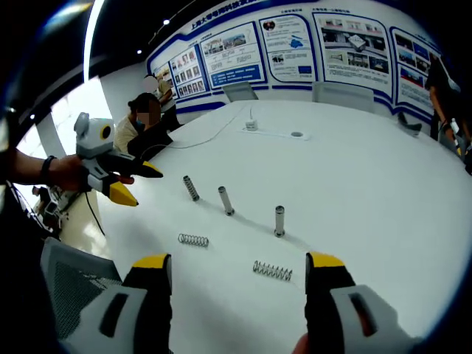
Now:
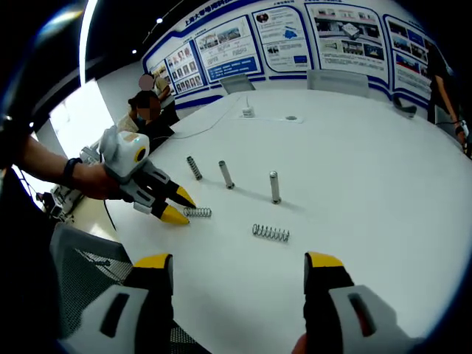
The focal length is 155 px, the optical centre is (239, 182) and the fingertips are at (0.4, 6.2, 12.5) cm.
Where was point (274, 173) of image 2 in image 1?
[281, 209]
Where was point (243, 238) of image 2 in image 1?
[242, 274]
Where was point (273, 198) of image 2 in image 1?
[276, 231]
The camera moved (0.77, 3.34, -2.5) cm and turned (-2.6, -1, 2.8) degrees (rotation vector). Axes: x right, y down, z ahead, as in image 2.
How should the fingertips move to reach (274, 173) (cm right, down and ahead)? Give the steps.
Same point in image 1: (281, 209)
Lens distortion: small
Without the rotation = (281, 209) rotated by (2.6, 1, -2.8) degrees = (285, 200)
Parallax in y = 200 - 173 = 27 px
Pixels from centre = 200 - 182 = 18 px
Depth = (focal length * move down - pixels from centre * move ahead) / parallax = (155 * 3.34 - 18 * (-2.5)) / 27 = (517.7 - (-45)) / 27 = 562.7 / 27 = 20.8 cm
Right of the camera ≈ 4.9 cm
Down from the camera ≈ -1.3 cm
From the fingertips = (right, down, depth) - fingertips = (4.9, -1.3, 20.8) - (0.4, 6.2, 12.5) = (4.5, -7.5, 8.3) cm
Between the fingers? no
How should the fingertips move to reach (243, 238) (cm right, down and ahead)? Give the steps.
Same point in image 1: (242, 274)
Lens distortion: too large to triangulate
Estimated depth ≈ 21.1 cm
Right of the camera ≈ 0.6 cm
Down from the camera ≈ 7.9 cm
From the fingertips = (right, down, depth) - fingertips = (0.6, 7.9, 21.1) - (0.4, 6.2, 12.5) = (0.2, 1.7, 8.6) cm
Between the fingers? no
